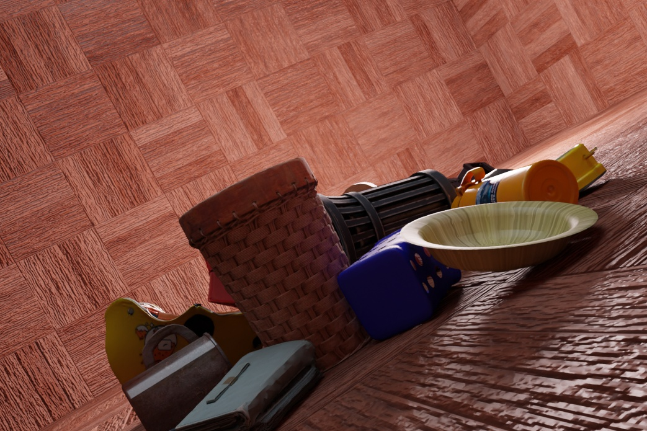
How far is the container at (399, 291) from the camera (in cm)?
60.5
